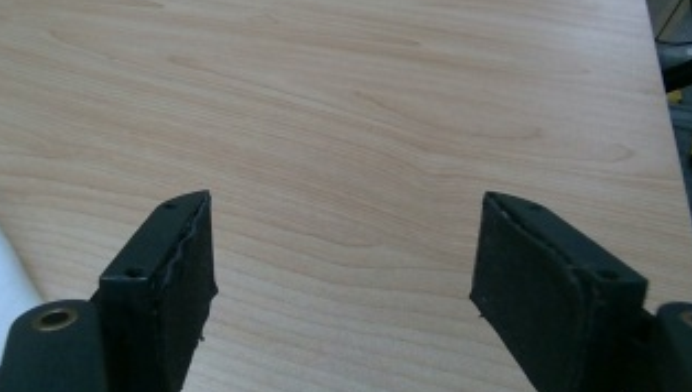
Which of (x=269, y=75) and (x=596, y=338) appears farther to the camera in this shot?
(x=269, y=75)

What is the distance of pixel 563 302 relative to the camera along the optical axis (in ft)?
0.246

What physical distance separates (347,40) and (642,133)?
0.550 ft

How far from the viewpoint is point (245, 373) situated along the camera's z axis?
16.6 cm

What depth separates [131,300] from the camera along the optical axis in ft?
0.213

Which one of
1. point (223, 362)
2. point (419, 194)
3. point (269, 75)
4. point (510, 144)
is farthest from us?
point (269, 75)

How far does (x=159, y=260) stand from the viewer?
70 millimetres

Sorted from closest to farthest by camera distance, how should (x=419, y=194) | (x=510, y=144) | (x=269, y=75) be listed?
1. (x=419, y=194)
2. (x=510, y=144)
3. (x=269, y=75)

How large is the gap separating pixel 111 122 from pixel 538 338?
0.765 feet

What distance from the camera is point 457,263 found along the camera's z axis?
0.199 m

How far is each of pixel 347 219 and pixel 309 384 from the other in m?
0.073

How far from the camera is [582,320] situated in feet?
0.232

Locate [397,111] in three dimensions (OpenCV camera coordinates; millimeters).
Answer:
(27, -45, 257)

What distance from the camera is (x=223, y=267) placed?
19.2 cm

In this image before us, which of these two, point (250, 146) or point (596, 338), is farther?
point (250, 146)

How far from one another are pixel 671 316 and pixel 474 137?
0.186 m

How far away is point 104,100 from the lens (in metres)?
0.254

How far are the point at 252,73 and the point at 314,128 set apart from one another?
0.193ft

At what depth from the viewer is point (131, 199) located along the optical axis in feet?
0.694

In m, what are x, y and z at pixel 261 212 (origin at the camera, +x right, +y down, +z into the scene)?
(-0.038, 0.007, 0.210)

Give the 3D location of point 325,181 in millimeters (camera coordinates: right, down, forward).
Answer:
(-10, -7, 223)

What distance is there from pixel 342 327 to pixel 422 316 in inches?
1.19

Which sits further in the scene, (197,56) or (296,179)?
(197,56)
